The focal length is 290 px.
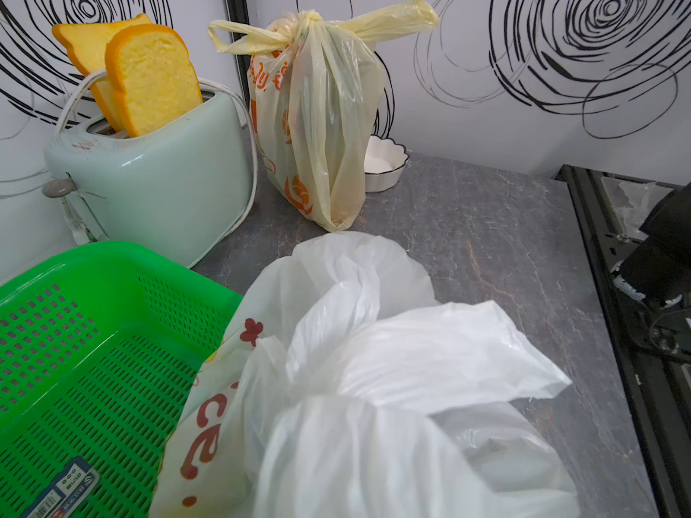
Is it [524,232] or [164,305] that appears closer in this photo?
[164,305]

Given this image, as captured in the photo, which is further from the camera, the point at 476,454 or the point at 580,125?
the point at 580,125

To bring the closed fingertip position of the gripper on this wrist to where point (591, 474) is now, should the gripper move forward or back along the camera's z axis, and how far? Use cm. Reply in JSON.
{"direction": "forward", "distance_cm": 16.8}

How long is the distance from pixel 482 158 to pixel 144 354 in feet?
2.309

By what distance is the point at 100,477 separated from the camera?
23.4 cm

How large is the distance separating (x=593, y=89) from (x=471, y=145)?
20.6 cm

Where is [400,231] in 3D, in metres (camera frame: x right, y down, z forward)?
(0.087, -0.041, 0.469)

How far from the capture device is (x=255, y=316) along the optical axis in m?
0.195

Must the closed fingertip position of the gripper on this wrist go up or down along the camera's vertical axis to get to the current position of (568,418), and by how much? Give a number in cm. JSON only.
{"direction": "down", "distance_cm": 9.6}

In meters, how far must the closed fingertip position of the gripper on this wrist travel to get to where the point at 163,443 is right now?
0.247

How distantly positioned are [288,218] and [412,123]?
38.1cm

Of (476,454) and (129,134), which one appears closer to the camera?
(476,454)

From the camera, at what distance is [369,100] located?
0.382 m

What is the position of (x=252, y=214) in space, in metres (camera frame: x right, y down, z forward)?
(-0.157, -0.069, 0.480)

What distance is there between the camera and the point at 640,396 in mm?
313

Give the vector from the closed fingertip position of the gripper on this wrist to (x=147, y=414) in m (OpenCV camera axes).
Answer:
(-0.186, 0.088, 0.173)

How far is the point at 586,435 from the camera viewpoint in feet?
0.929

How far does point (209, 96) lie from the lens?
38.5cm

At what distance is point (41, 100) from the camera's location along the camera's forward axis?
37.2cm

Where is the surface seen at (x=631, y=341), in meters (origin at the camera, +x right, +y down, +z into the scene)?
(0.327, 0.089, 0.344)

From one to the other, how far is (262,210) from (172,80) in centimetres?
21.0

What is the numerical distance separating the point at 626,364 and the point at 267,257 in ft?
1.474

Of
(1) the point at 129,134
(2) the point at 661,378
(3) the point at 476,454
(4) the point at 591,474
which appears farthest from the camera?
(2) the point at 661,378

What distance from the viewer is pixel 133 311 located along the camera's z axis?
0.316m

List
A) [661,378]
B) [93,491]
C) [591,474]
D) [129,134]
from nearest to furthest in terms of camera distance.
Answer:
[93,491], [591,474], [129,134], [661,378]

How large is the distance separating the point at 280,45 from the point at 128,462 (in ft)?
1.481

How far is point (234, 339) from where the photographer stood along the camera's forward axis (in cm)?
19.4
